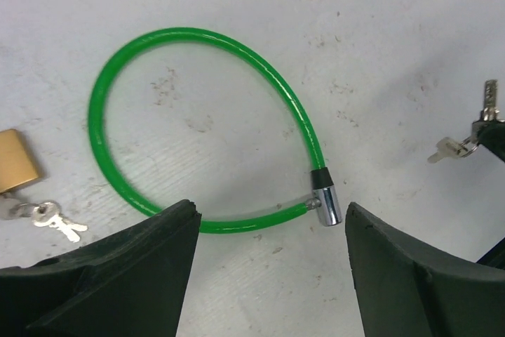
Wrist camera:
Question: Sideways, where's the key located at (x=46, y=217) compared to the fingertips?
(A) right: 19.5 centimeters
(B) left: 19.5 centimeters
Answer: (B) left: 19.5 centimeters

Question: how much to nudge the hand left or right for the brass padlock
(A) right: 21.2 centimeters
(B) left: 21.2 centimeters
Answer: (B) left: 21.2 centimeters

Question: Depth of the key located at (x=46, y=217) from the viewer?
(A) 52.1 centimeters
(B) 25.7 centimeters
Answer: (B) 25.7 centimeters

Question: How far is the brass padlock in front of your fingers, counting only the direction they point?
(A) 4.6 centimeters
(B) 7.0 centimeters
Answer: (B) 7.0 centimeters

